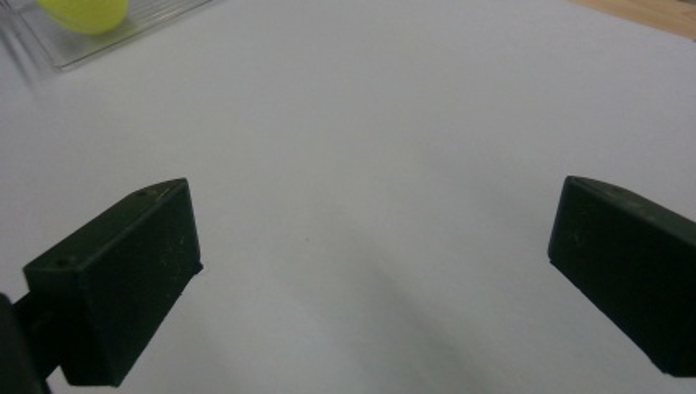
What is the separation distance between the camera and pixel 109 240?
0.062 metres

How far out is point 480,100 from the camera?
0.237 m

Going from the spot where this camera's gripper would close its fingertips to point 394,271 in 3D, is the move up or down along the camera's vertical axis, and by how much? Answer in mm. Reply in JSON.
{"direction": "down", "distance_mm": 30}

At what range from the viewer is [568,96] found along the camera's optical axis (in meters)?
0.232

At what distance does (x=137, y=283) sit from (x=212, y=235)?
132mm

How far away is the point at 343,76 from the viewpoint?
0.267m

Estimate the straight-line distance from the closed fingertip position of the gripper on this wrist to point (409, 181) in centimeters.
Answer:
9.6

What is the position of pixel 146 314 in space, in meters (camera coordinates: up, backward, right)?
(-0.023, -0.070, -0.040)

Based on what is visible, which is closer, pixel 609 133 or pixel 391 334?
pixel 391 334

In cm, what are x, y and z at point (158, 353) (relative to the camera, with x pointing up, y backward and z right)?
(-7.1, -16.0, -8.5)

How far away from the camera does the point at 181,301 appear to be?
17.3 cm

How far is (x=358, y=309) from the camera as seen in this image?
0.536 feet

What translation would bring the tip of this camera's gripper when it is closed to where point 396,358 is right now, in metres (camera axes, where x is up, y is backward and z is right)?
(-0.062, -0.037, 0.012)

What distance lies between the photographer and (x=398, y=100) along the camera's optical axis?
0.804 feet

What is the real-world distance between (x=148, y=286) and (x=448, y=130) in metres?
0.194

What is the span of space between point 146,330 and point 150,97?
0.830 ft

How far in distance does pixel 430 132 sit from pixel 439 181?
1.55 inches

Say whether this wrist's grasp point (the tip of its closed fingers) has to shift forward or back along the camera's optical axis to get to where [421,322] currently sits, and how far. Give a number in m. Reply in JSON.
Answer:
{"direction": "forward", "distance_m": 0.045}

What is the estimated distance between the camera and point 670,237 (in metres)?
0.062

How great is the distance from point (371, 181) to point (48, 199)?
0.201 m

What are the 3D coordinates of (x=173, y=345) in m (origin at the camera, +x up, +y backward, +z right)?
(-0.068, -0.162, -0.079)

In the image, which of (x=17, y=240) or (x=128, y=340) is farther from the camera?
(x=17, y=240)

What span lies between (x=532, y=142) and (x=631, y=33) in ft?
0.476

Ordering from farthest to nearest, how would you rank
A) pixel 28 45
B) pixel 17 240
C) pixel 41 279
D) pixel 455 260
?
pixel 28 45 > pixel 17 240 > pixel 455 260 > pixel 41 279

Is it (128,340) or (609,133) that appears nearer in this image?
(128,340)

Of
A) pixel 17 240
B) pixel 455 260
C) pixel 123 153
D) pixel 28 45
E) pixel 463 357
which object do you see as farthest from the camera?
pixel 28 45

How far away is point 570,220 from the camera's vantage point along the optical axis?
8.3 cm
